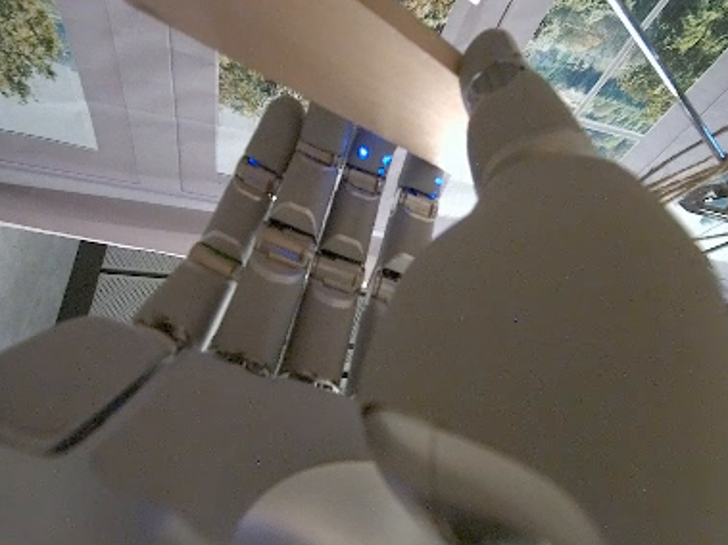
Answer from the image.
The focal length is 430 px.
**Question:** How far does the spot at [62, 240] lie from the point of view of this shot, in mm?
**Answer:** 1264 mm

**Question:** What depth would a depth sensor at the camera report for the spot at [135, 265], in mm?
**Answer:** 1422 mm

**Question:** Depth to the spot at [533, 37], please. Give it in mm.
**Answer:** 480 mm

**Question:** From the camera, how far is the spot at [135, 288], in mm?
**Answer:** 1387 mm

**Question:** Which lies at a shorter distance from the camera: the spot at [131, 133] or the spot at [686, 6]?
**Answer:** the spot at [686, 6]

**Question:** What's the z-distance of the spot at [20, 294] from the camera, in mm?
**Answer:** 1050 mm

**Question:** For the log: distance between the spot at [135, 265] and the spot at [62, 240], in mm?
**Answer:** 217 mm

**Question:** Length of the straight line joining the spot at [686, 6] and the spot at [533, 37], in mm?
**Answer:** 161 mm

